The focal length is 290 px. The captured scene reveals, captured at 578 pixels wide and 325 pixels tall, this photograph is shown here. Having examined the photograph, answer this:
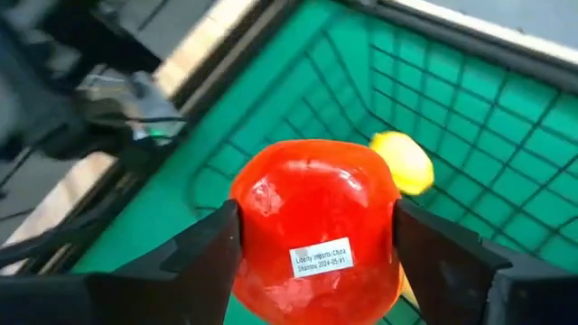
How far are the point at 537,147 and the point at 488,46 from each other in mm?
115

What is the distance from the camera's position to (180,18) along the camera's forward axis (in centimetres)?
188.1

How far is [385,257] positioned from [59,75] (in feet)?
1.402

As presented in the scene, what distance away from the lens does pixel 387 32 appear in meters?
0.377

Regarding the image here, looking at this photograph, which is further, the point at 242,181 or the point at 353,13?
the point at 353,13

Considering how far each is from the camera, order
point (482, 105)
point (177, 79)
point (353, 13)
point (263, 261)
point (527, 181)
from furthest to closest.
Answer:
point (177, 79) > point (353, 13) > point (482, 105) > point (527, 181) > point (263, 261)

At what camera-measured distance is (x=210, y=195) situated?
41.0 centimetres

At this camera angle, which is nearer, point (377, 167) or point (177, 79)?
point (377, 167)

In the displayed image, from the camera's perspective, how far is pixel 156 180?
0.468m

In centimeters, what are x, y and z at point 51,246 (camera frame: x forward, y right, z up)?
(42.2, -35.0, -12.0)

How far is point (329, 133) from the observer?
361 mm

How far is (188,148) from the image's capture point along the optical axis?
46.2 centimetres

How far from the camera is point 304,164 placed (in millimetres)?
100

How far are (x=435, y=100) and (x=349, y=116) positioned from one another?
96 mm

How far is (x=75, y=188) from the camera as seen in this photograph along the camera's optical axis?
1.791 feet

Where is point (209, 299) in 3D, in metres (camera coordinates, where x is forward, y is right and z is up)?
(0.074, -0.021, -0.034)

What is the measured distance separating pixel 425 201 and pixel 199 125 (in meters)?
0.349

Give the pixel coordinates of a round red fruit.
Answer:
(311,229)
